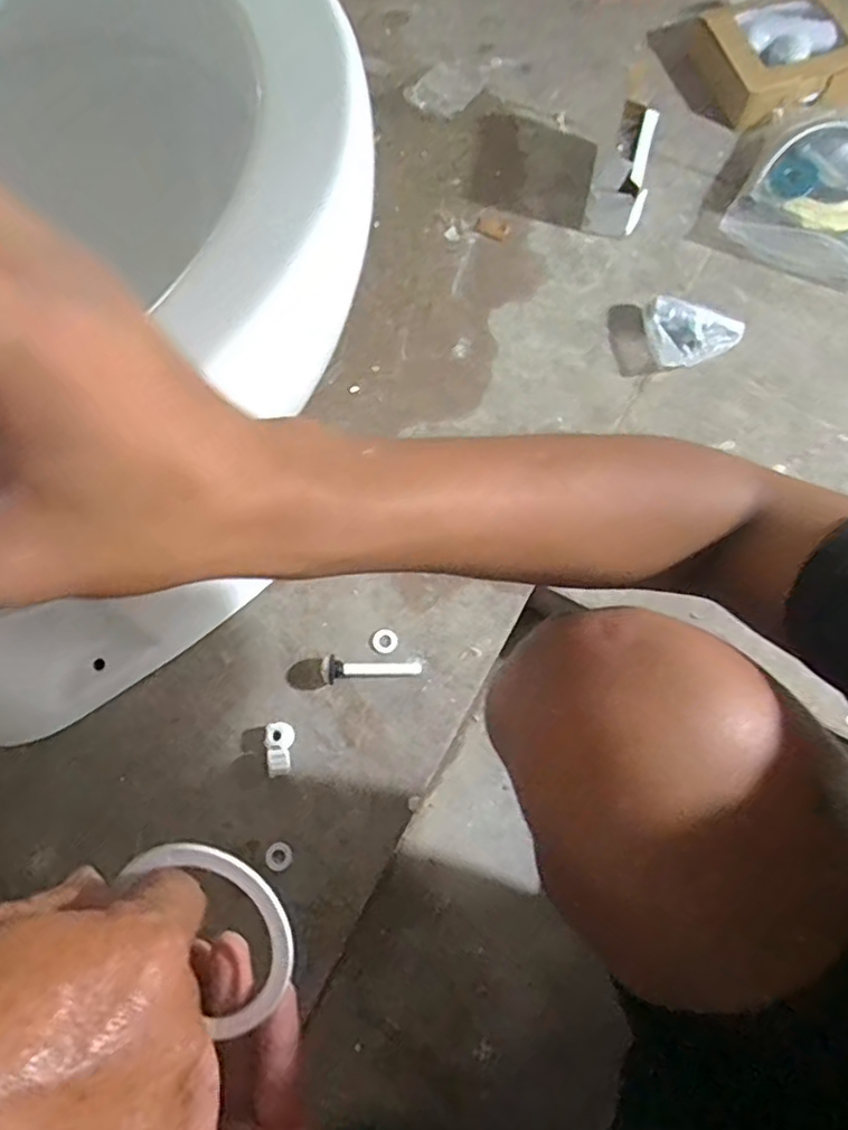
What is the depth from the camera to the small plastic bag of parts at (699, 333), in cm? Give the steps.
Opposite edges: (643, 330), (745, 330)
Real span across the line of sight ≈ 10.0 cm
Span in the image = 745 - 643 = 102 px
Focal length ≈ 670 px
Distance from the camera = focal length · real span / span in the image = 670 · 10.0 / 102 = 65.7 cm
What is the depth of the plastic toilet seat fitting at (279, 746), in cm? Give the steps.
Opposite edges: (281, 721), (273, 778)
Real span across the line of sight ≈ 4.8 cm
Span in the image = √((281 - 273)² + (778 - 721)²) = 58 px
Distance from the camera = focal length · real span / span in the image = 670 · 4.8 / 58 = 55.4 cm
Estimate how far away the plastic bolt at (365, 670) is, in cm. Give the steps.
Opposite edges: (320, 671), (421, 662)
Real span across the line of sight ≈ 8.6 cm
Span in the image = √((421 - 320)² + (671 - 662)²) = 101 px
Distance from the camera = focal length · real span / span in the image = 670 · 8.6 / 101 = 57.0 cm
